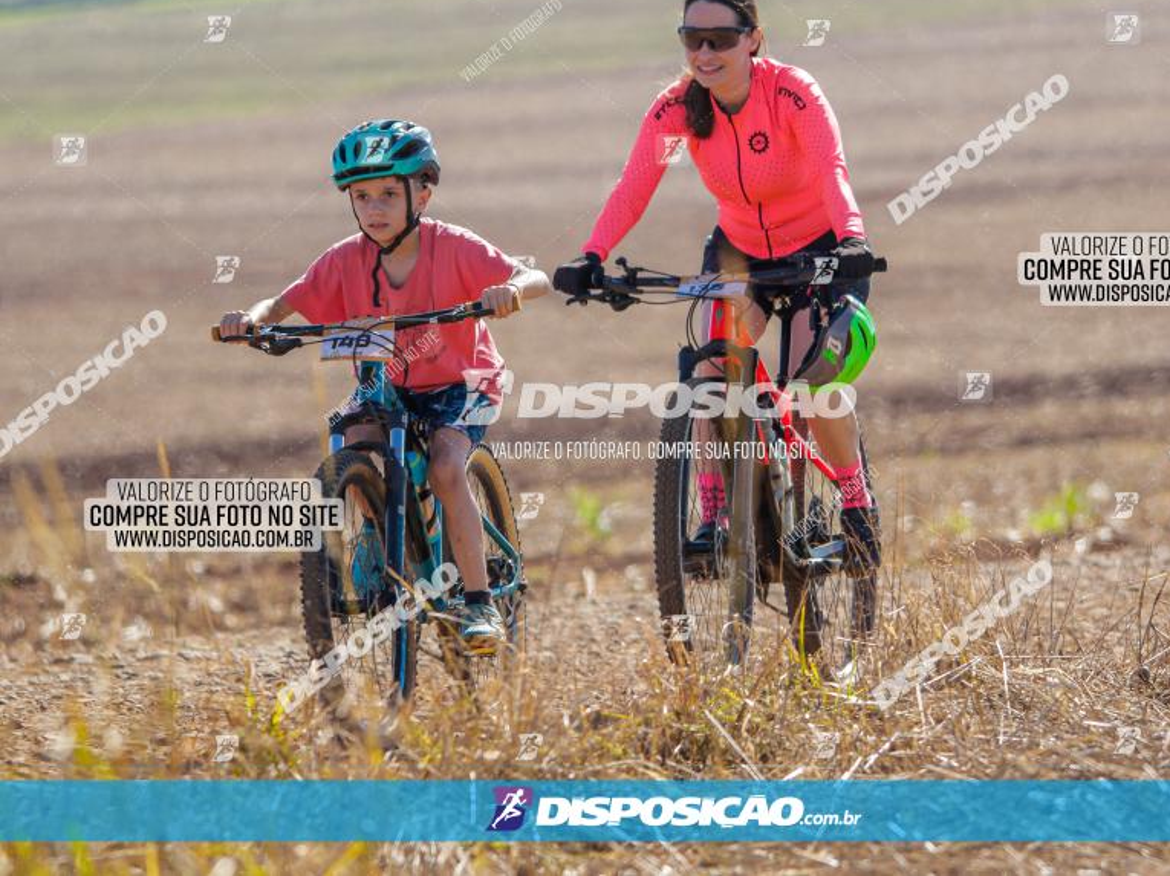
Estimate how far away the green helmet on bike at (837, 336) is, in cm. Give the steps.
Opposite edges: (859, 300), (812, 387)
Actual span: about 32.8 cm
Apparent span = sqrt((859 - 812)^2 + (387 - 300)^2) = 99 px
Focal length: about 3680 px
Distance = focal length * actual span / apparent span = 3680 * 32.8 / 99 = 1219.2 cm
